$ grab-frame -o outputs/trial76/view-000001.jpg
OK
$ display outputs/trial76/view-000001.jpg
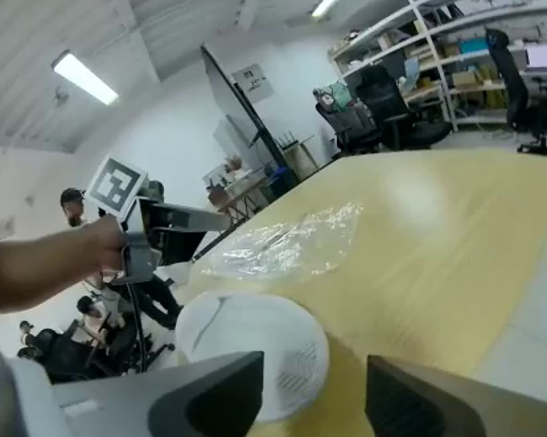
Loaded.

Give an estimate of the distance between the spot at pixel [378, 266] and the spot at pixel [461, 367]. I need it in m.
0.13 m

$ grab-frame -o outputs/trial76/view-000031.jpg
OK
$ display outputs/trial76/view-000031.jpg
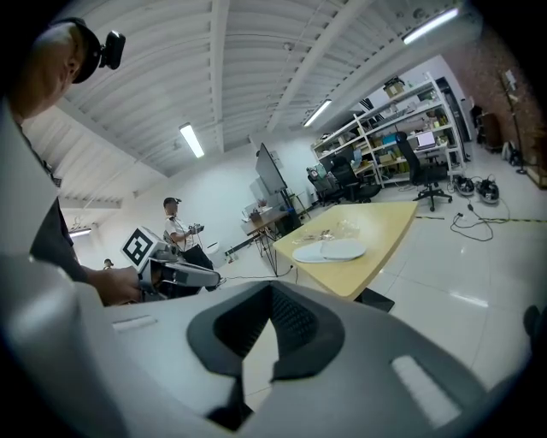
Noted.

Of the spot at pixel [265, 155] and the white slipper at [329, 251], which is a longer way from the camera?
the spot at pixel [265, 155]

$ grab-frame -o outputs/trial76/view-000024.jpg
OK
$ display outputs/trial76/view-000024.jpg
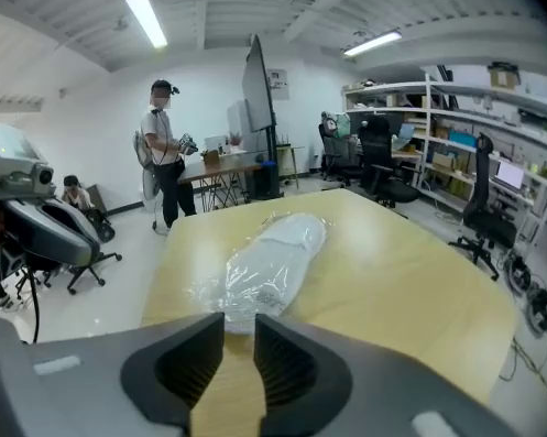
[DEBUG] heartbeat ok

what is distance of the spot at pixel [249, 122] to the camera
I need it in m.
2.19 m

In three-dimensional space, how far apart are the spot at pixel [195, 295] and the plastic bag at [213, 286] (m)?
0.03 m

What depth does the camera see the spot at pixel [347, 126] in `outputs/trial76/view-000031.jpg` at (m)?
2.70 m

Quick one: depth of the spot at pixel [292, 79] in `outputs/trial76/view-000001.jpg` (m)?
3.19 m

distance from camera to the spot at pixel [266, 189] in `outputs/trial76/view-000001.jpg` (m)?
2.73 m

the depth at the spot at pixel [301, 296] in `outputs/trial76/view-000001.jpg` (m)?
0.22 m

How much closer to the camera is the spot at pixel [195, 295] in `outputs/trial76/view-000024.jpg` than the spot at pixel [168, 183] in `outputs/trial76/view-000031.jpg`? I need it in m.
2.67 m

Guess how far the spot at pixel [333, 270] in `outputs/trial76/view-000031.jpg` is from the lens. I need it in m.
0.37 m

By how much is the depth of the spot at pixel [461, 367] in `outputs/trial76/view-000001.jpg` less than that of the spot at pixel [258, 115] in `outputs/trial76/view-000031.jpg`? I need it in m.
2.65 m

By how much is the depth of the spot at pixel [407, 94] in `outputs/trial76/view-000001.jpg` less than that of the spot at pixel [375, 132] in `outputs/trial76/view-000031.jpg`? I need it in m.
0.50 m

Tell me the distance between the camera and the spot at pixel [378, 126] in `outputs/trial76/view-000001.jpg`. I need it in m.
2.20 m

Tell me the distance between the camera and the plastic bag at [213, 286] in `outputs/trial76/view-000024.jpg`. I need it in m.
0.22 m

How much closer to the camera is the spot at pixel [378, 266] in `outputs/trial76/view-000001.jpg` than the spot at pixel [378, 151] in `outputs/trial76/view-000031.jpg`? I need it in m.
2.34 m

